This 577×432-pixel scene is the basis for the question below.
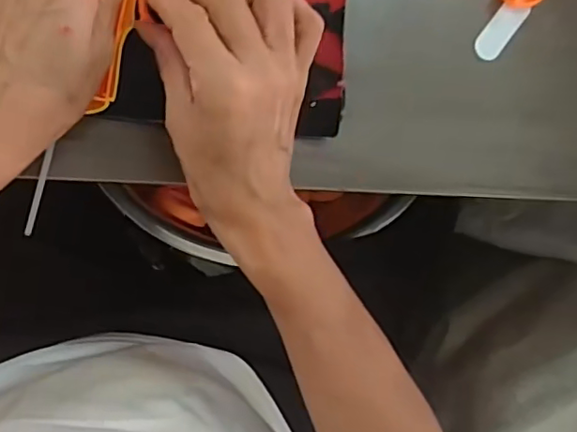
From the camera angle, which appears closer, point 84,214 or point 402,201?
point 84,214

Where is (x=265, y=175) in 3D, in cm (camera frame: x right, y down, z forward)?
(-1.3, -2.0, 28.7)

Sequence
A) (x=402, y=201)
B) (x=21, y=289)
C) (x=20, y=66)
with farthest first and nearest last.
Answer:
(x=402, y=201)
(x=21, y=289)
(x=20, y=66)

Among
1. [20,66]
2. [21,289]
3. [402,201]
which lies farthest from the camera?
[402,201]

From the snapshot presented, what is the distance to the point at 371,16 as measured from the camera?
1.191 ft

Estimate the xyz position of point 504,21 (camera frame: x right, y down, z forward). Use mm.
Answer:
(133, -126, 394)

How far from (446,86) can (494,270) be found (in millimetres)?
320

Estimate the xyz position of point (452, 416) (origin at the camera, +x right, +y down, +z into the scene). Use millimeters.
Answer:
(131, 166, 514)

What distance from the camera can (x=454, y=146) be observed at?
0.402 meters

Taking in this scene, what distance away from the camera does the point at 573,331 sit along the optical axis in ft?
1.655

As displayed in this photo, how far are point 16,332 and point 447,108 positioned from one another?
365 millimetres

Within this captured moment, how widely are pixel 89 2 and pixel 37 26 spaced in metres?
0.028

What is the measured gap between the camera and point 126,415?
1.075ft

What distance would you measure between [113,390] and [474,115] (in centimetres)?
29.2

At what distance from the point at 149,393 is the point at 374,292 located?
27.8 cm

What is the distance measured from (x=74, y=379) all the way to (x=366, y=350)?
0.589 feet

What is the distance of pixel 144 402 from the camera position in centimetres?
34.2

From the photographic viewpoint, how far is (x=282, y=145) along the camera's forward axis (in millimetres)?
292

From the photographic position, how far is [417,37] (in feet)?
1.249

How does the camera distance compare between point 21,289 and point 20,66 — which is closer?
point 20,66

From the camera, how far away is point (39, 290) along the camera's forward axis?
450 millimetres

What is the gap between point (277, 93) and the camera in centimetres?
26.8
